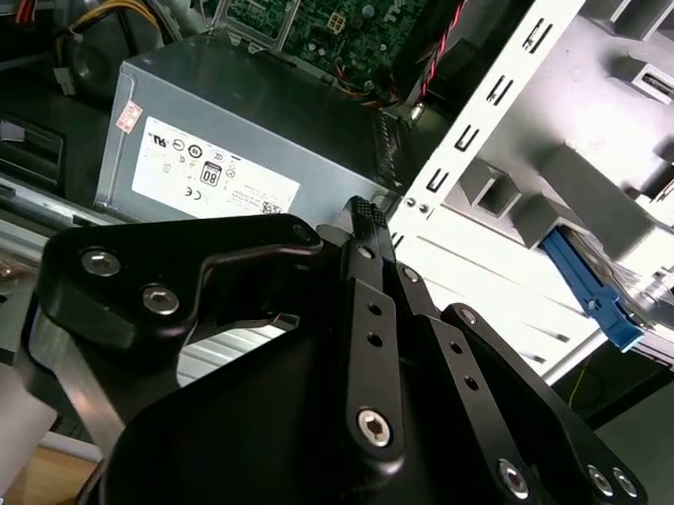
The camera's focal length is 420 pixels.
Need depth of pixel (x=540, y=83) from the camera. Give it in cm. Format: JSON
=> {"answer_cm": 31.8}
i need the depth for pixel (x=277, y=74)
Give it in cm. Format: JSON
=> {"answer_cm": 27.4}
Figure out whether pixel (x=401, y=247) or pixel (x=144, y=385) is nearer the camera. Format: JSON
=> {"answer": "pixel (x=144, y=385)"}
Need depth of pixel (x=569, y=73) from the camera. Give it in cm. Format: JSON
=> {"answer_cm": 31.2}
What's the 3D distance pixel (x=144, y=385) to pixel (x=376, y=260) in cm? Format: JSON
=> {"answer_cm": 7.1}
